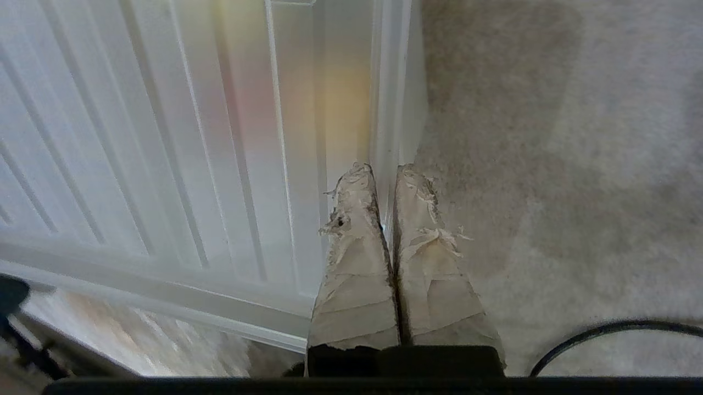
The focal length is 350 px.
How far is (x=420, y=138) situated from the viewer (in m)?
0.237

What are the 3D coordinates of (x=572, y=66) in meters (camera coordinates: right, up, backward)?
(0.113, 0.069, -0.179)

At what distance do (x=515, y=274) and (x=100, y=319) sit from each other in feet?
3.317

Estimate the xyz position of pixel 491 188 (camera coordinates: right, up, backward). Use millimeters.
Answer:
(93, 8, -235)

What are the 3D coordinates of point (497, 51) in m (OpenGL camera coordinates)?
(0.080, 0.082, -0.191)

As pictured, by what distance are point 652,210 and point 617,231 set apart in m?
0.022

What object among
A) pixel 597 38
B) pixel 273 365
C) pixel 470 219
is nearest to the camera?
pixel 597 38

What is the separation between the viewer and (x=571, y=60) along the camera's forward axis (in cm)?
17.8

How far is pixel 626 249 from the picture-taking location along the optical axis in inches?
8.45

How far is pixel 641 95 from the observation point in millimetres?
172

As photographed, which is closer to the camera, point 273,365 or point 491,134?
point 491,134

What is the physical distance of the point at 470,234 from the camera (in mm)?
261

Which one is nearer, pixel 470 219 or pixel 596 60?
pixel 596 60

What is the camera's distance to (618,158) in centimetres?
19.1

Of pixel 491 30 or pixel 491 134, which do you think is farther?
pixel 491 134

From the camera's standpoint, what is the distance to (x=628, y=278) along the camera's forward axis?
0.223 m

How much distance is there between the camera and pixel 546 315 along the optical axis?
26.7cm

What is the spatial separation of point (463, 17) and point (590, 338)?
0.240 metres

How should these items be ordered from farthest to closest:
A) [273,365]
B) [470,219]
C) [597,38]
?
[273,365] > [470,219] > [597,38]

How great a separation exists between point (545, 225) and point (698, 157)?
0.270 ft

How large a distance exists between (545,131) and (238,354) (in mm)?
576

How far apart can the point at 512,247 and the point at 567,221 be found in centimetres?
4.1

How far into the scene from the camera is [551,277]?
0.816ft
